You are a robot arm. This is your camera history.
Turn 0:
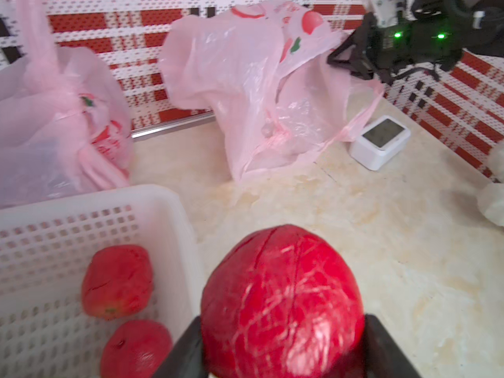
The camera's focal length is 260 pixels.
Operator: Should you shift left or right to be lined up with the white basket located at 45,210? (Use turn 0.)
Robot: left
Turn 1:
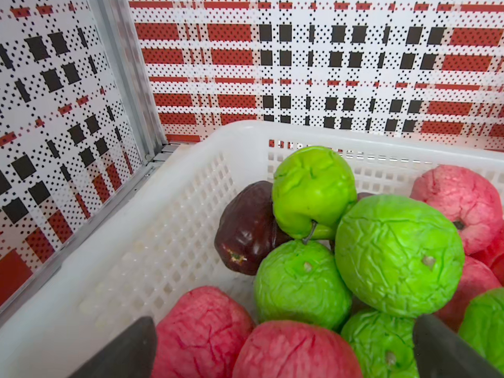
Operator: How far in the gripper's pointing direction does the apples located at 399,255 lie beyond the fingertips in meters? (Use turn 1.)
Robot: 0.045 m
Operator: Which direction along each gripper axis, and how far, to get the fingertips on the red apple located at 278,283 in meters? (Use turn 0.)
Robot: left by 0.001 m, up by 0.029 m, back by 0.006 m
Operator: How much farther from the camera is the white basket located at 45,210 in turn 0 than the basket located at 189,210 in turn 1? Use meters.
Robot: 0.036 m
